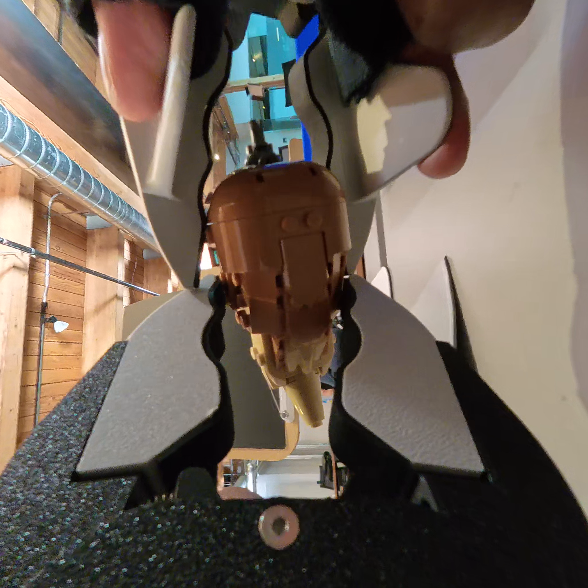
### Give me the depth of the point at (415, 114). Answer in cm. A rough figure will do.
The camera is 10cm from the point at (415, 114).

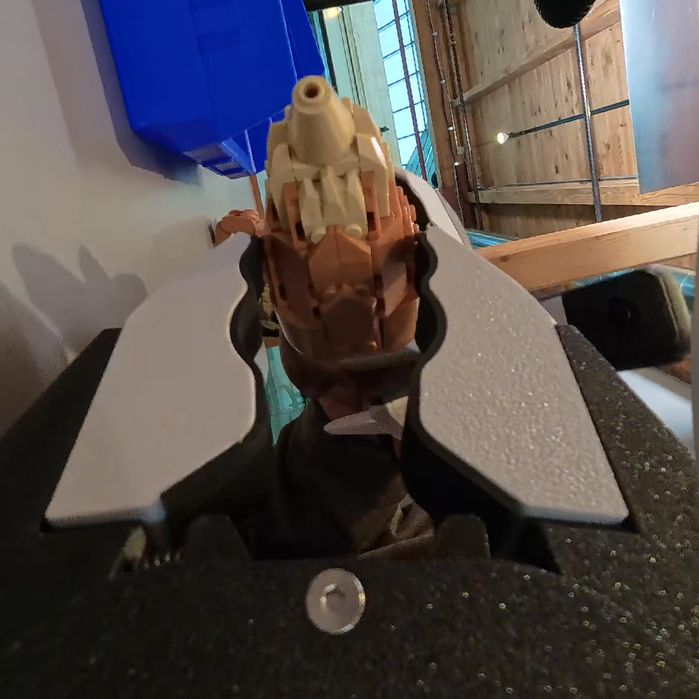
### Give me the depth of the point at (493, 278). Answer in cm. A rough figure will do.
The camera is 11cm from the point at (493, 278).

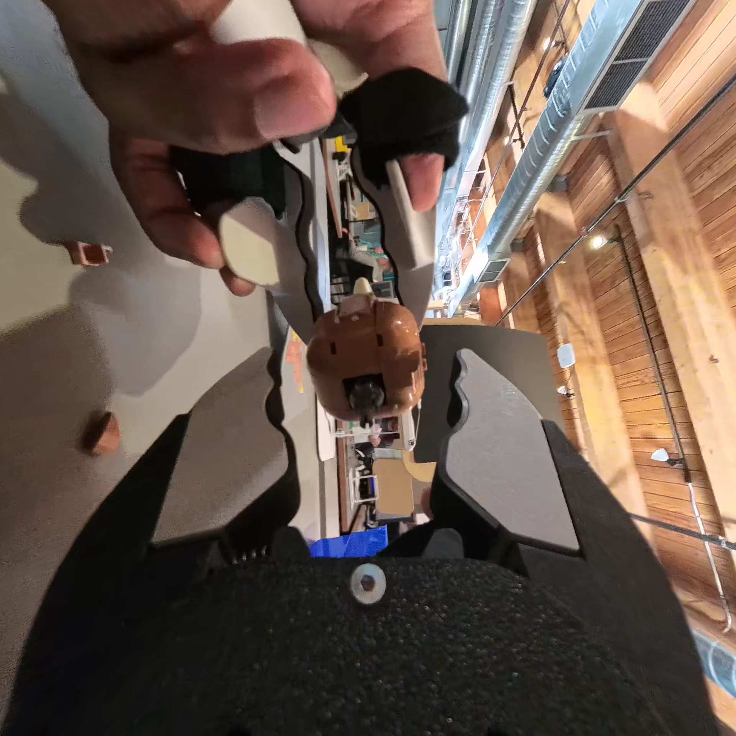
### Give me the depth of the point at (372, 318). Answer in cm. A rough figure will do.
The camera is 12cm from the point at (372, 318).

